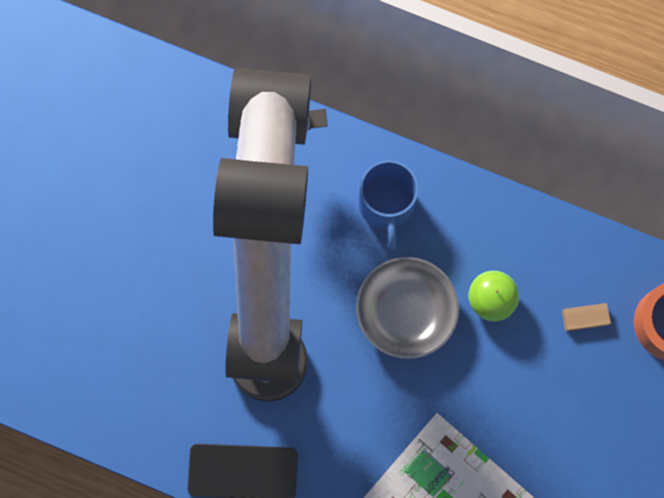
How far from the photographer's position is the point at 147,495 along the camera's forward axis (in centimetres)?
237.9

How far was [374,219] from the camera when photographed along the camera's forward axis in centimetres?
178.4

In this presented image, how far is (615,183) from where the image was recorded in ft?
6.707

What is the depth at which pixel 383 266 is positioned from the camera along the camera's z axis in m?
1.775

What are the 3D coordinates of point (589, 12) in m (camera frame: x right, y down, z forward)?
(0.494, -0.454, 2.574)

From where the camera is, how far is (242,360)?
1610mm

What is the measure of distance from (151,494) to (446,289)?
85.1 centimetres

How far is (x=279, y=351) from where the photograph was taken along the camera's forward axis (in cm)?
159.7

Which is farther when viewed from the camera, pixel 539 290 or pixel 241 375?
pixel 539 290

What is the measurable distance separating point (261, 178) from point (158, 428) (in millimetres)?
580

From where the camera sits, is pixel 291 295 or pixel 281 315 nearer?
pixel 281 315

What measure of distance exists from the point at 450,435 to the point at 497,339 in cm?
14.4

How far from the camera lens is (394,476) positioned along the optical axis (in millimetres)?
1746

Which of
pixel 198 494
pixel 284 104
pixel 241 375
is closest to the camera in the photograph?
pixel 284 104

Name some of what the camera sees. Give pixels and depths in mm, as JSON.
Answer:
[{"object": "phone", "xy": [242, 471], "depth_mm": 1747}, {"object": "mug", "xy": [388, 197], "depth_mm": 1829}]

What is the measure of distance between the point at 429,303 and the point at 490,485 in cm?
25.2

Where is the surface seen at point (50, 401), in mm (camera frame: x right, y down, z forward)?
(-372, 201, 1772)

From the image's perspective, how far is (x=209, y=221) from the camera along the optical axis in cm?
182.4
